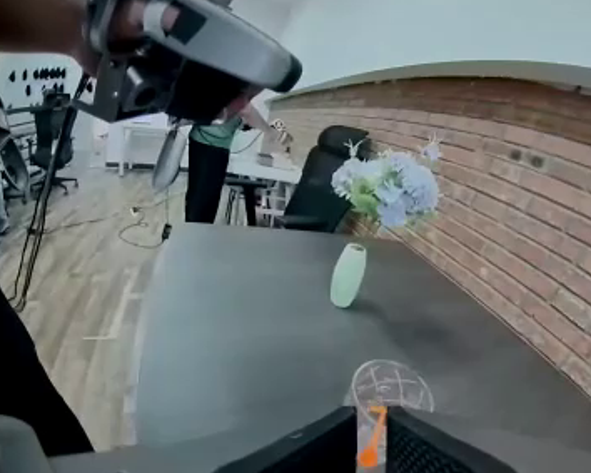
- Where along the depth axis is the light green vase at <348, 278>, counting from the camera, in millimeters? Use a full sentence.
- The light green vase at <348, 278> lies at roughly 460 mm from the camera.
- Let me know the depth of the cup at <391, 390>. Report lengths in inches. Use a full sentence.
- Relative to the camera, the cup at <391, 390> sits at a depth of 9.3 in.
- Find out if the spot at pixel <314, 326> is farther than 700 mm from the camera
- no
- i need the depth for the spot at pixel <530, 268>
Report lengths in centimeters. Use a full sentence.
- The camera is separated from the spot at pixel <530, 268> by 46.3 cm.
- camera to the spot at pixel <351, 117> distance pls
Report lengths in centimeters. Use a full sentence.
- The distance between the lens and the spot at pixel <351, 117> is 149.4 cm.
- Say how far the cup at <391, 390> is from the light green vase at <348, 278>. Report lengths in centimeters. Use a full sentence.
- The straight-line distance between the cup at <391, 390> and the light green vase at <348, 278> is 24.4 cm.
